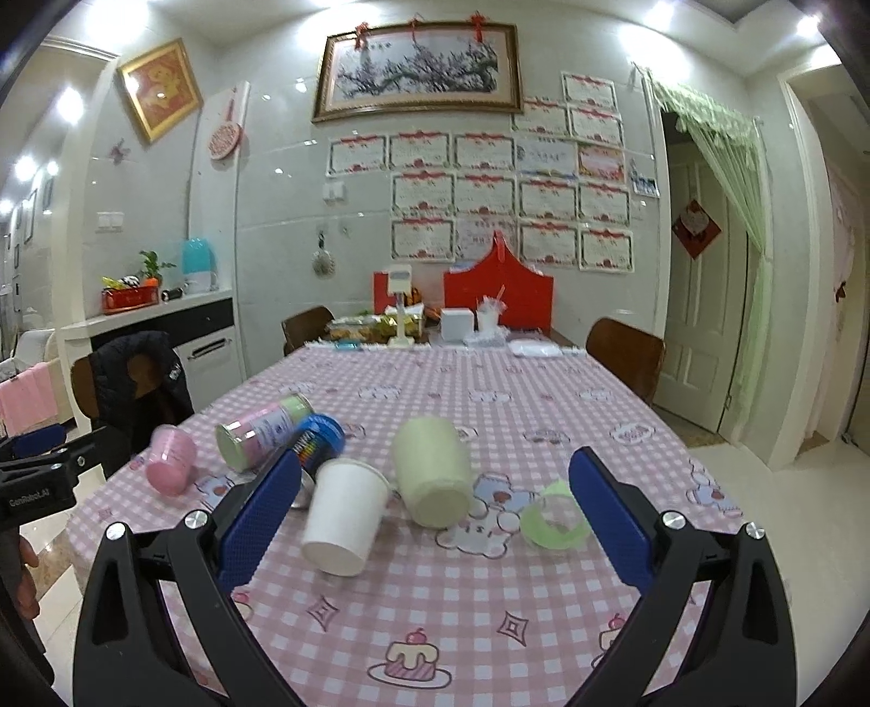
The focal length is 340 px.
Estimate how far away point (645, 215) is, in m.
1.23
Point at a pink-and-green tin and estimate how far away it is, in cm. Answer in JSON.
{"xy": [261, 432], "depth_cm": 36.6}
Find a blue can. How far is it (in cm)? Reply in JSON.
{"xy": [318, 438], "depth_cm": 34.7}
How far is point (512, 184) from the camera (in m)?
1.27
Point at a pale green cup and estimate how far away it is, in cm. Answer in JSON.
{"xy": [432, 470], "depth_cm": 28.6}
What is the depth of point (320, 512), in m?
0.24
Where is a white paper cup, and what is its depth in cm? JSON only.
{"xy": [345, 514], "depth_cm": 24.4}
